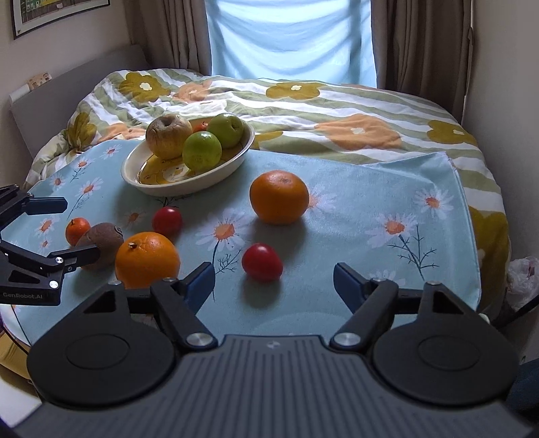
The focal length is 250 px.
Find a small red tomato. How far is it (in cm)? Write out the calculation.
Position in the image: (261, 262)
Edge pixels: (250, 247), (273, 280)
Apparent size = √((273 - 250)² + (280 - 247)²) = 40 px
Real size ≈ 3.4 cm
Distance = focal length × real size / apparent size = 250 × 3.4 / 40 = 21.2 cm
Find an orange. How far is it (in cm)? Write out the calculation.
Position in the image: (279, 196)
Edge pixels: (250, 197), (309, 197)
Apparent size = 309 - 250 = 59 px
Real size ≈ 5.7 cm
Distance = focal length × real size / apparent size = 250 × 5.7 / 59 = 24.2 cm
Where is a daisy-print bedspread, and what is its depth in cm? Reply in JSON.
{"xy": [397, 221], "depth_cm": 24.2}
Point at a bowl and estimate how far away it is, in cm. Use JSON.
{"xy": [195, 183], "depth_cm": 27.2}
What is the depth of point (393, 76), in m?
1.18
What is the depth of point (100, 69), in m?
1.14
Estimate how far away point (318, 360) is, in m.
0.05
